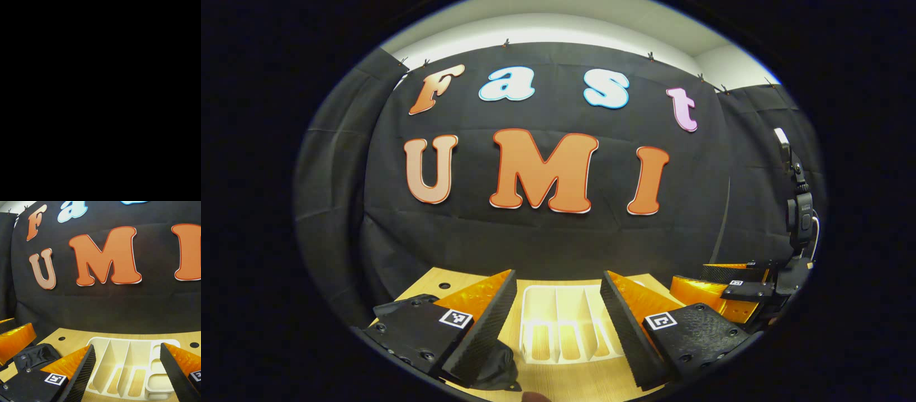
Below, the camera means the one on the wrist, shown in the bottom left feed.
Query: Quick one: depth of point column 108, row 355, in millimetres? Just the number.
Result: 461
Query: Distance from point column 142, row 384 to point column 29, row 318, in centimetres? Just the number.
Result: 126.9
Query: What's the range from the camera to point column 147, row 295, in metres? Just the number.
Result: 0.579
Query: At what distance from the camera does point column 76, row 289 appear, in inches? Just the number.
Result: 29.4
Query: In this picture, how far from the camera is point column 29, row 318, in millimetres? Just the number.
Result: 1221
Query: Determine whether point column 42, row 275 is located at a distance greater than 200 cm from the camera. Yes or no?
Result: no
